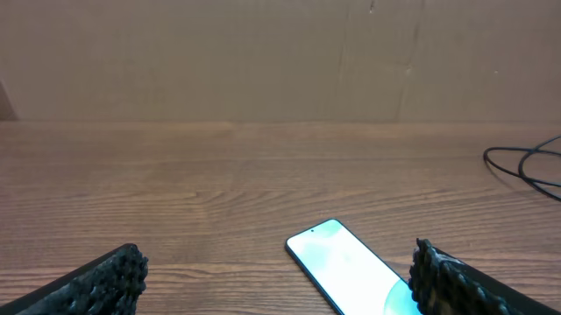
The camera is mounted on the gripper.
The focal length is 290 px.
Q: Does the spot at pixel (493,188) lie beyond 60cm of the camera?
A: no
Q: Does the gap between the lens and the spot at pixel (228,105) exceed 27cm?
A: yes
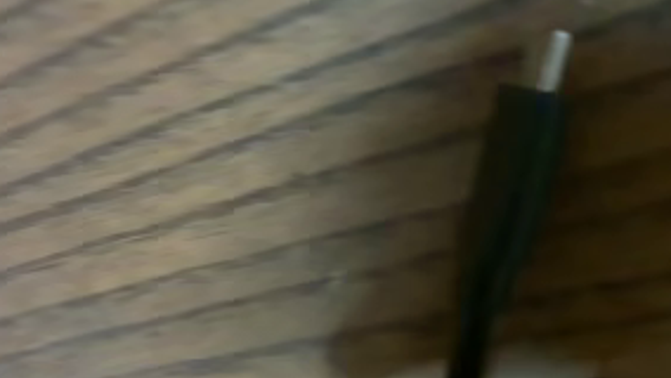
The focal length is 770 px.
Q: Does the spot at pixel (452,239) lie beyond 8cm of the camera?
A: yes
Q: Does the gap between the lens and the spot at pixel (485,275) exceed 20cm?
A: no
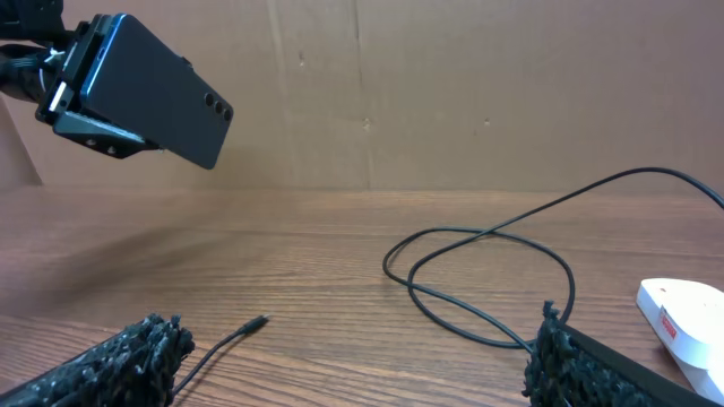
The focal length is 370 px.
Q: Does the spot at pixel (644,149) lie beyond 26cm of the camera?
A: yes
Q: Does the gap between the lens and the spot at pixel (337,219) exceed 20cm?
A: yes
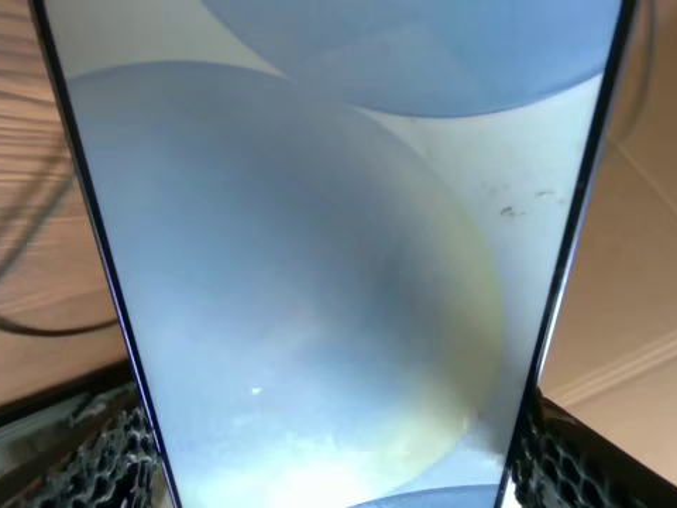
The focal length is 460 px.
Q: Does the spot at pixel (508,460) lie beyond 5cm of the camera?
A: yes
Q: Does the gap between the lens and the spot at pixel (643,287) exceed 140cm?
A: no
